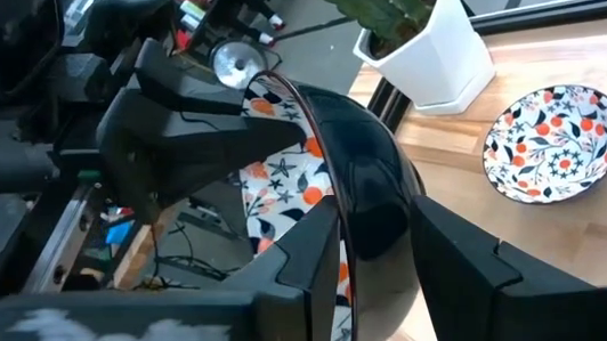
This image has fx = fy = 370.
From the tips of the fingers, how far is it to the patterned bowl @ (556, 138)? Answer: The Euclidean distance from the gripper fingertips to the patterned bowl @ (556, 138) is 0.335 metres.
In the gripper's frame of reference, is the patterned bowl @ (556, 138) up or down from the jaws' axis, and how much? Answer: The up/down offset of the patterned bowl @ (556, 138) from the tool axis, in gripper coordinates, is 0.062 metres down.
